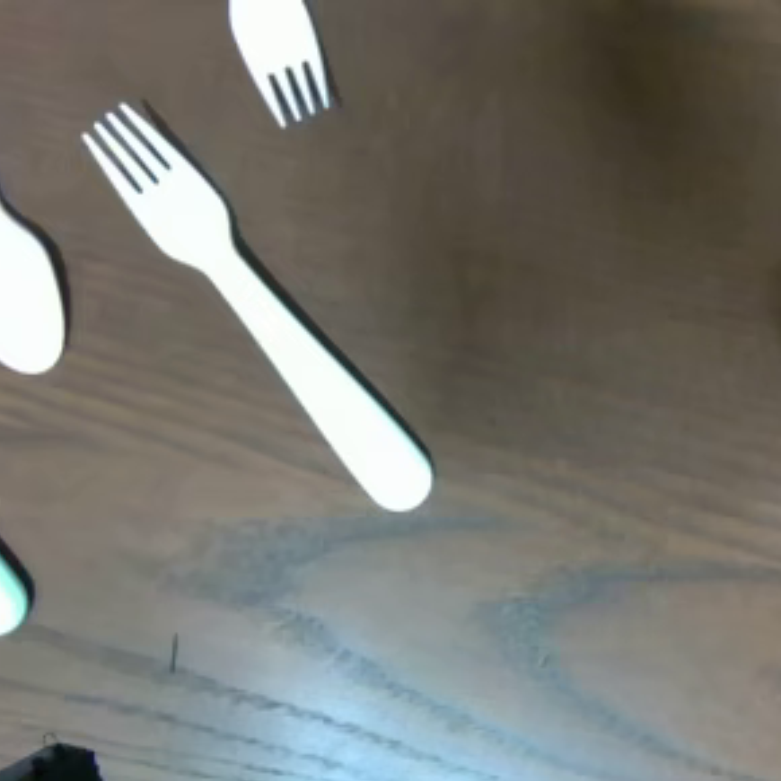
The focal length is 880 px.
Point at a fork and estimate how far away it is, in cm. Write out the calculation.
Position in the image: (176, 203)
Endpoints: (104, 116), (419, 502)
Apparent span = √((419 − 104)² + (502 − 116)²) = 498 px
True span ≈ 16.8 cm
Distance = focal length × true span ÷ apparent span = 880 × 16.8 ÷ 498 = 29.7 cm
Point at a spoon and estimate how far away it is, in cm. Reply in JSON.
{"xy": [6, 297], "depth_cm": 28.9}
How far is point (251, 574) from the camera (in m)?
0.30
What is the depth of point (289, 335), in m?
0.29
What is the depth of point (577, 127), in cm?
30.0
